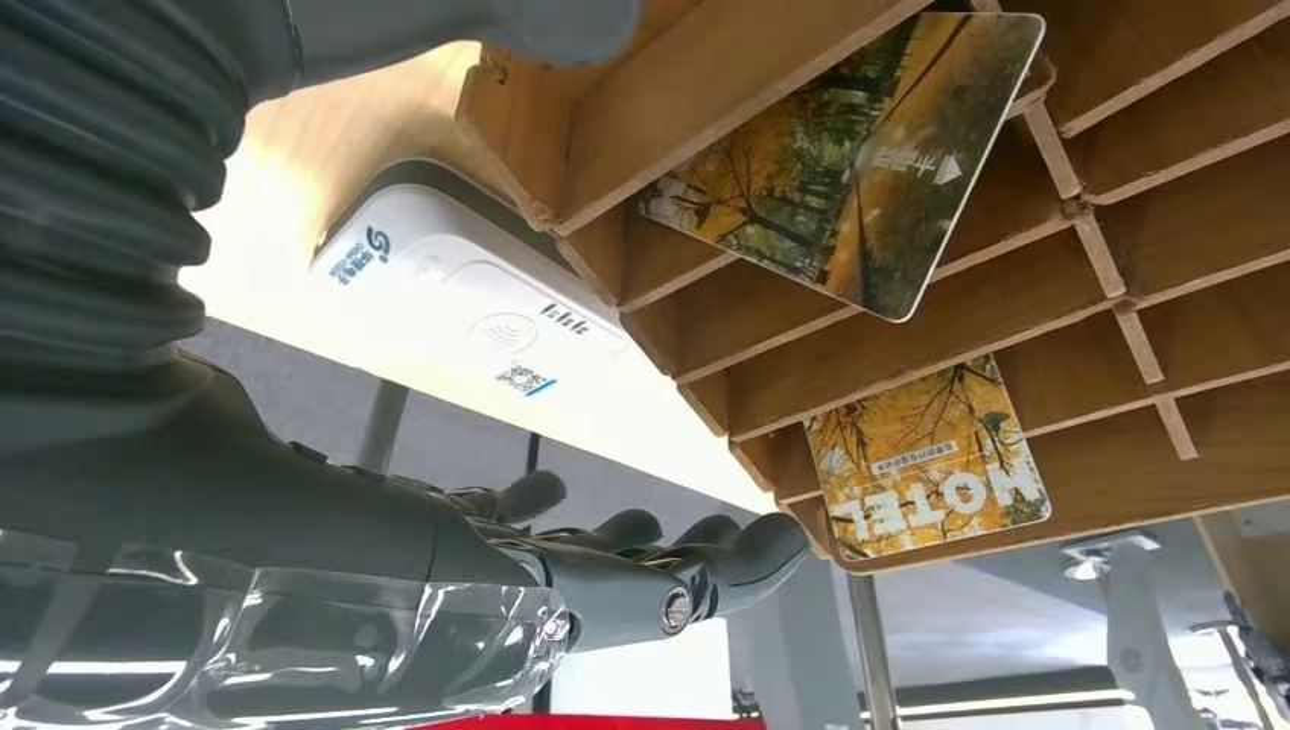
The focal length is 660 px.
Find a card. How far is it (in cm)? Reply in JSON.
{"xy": [925, 463], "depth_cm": 17.4}
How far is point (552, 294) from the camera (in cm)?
26.2
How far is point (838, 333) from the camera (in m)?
0.180
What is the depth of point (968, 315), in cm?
15.9
